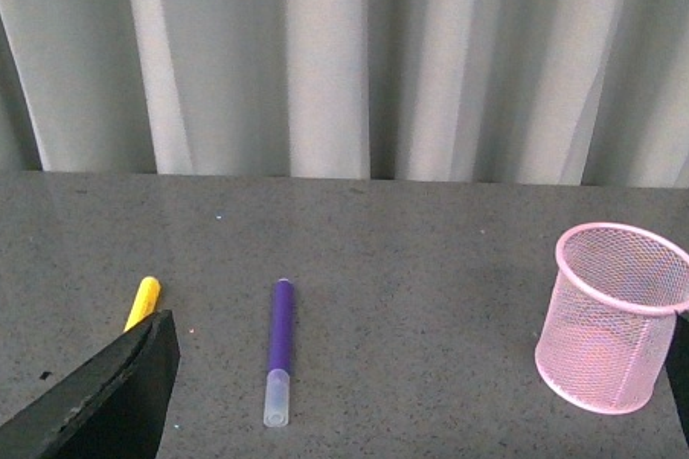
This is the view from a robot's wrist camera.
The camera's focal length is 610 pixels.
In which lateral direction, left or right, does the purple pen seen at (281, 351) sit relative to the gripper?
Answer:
Looks like left.
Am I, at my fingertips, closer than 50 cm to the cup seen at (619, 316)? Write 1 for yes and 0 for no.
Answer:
1
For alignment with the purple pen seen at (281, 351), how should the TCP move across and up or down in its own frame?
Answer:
You'd move 2.5 in to the left and 9.1 in down.
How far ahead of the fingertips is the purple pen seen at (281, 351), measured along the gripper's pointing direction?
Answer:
Roughly 9.5 in ahead of the tips.
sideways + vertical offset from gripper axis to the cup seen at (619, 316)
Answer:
The sideways and vertical offset from the gripper's axis to the cup seen at (619, 316) is 5.6 in to the right and 6.4 in down.
